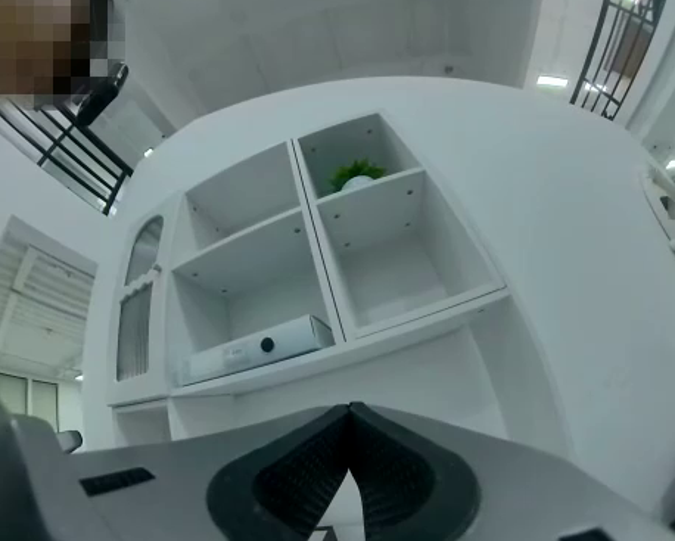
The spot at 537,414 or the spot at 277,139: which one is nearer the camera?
the spot at 537,414

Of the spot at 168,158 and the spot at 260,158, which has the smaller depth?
the spot at 260,158

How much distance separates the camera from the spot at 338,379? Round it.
53 centimeters

